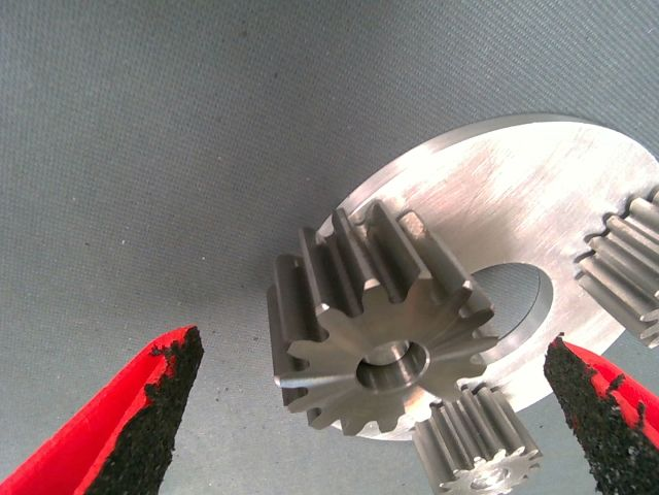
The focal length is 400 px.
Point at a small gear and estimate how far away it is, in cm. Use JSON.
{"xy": [378, 314], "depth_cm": 7.6}
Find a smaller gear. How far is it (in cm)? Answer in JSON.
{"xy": [475, 448], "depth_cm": 13.8}
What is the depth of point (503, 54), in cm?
9.2
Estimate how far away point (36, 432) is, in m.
0.128
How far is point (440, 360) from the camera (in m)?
0.086
